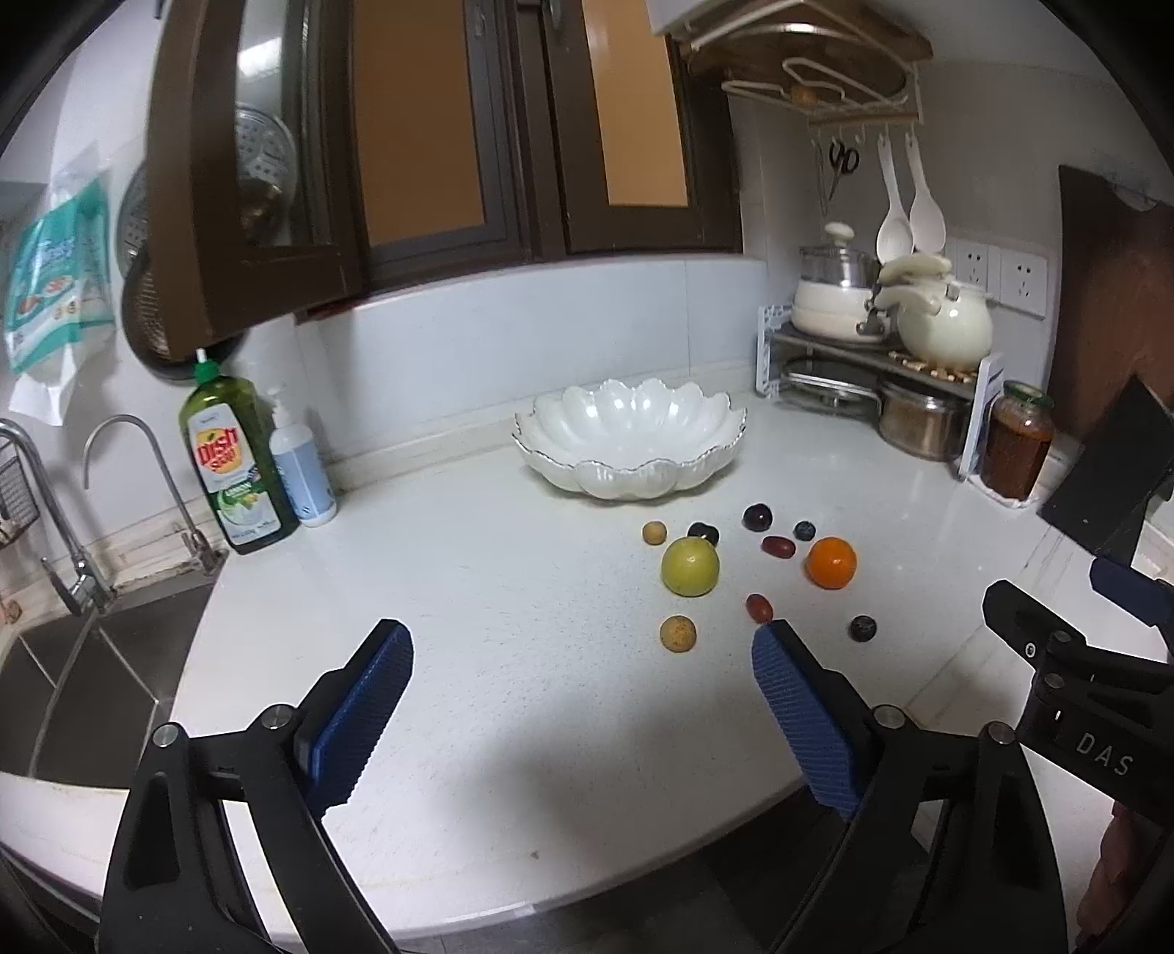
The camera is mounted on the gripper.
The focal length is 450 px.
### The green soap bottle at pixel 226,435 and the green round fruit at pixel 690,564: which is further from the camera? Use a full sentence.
Seen from the camera, of the green soap bottle at pixel 226,435 and the green round fruit at pixel 690,564 the further one is the green soap bottle.

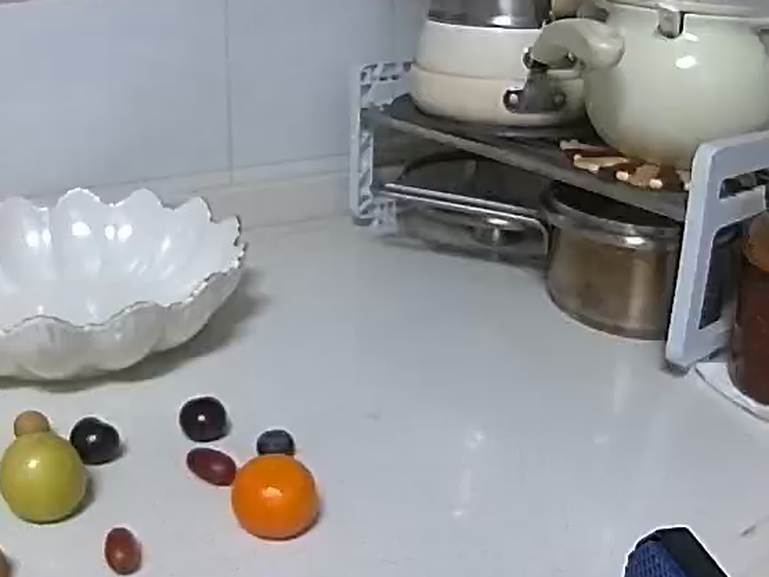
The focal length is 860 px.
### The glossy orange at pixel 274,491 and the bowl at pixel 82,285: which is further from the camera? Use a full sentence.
Seen from the camera, of the glossy orange at pixel 274,491 and the bowl at pixel 82,285 the further one is the bowl.

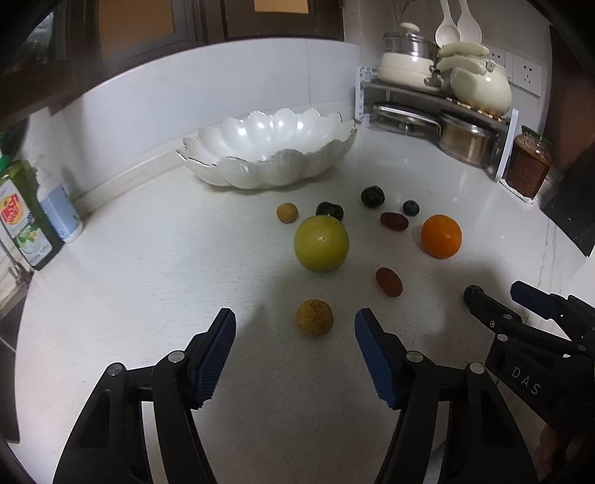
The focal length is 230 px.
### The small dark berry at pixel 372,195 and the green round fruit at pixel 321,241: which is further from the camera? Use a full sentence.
Seen from the camera, of the small dark berry at pixel 372,195 and the green round fruit at pixel 321,241 the further one is the small dark berry.

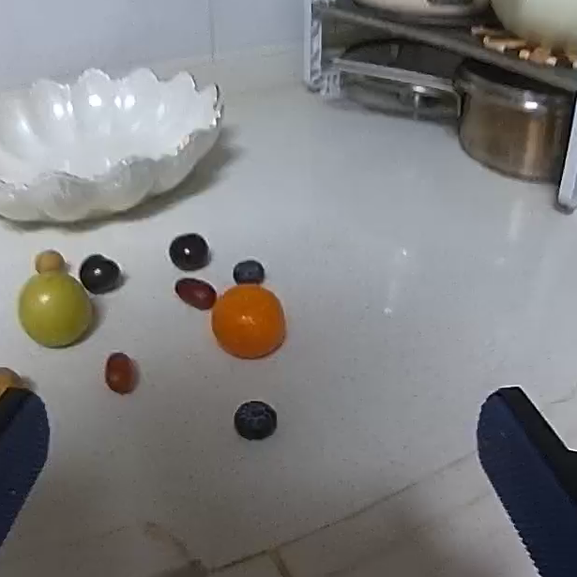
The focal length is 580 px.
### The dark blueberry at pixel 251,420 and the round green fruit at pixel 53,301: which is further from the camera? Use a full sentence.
Seen from the camera, of the dark blueberry at pixel 251,420 and the round green fruit at pixel 53,301 the further one is the round green fruit.

